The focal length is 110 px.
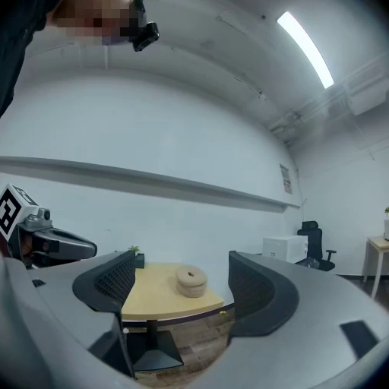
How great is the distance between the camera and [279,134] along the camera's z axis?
2.04 metres

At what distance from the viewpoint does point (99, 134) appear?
28.26 inches

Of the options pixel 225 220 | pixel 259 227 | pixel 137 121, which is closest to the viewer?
pixel 137 121

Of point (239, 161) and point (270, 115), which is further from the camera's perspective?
point (270, 115)

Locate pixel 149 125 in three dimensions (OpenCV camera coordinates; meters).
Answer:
(-0.402, -0.642, 0.923)

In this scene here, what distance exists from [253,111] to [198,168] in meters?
1.75

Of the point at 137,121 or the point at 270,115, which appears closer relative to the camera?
the point at 137,121

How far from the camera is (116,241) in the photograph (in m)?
0.77

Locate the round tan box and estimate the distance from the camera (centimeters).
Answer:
(191,279), 52.5 centimeters

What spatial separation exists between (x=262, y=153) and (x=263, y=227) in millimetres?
1082

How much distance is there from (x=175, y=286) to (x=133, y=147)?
3.412ft

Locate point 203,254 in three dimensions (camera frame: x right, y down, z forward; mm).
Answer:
(100, 582, 1052)

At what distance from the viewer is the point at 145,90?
990 millimetres

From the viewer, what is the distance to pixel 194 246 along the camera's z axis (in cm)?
102.9

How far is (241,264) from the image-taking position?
69 millimetres

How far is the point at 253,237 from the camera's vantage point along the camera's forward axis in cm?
134.5

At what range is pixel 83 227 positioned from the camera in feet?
2.16

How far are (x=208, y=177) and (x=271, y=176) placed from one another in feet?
3.70
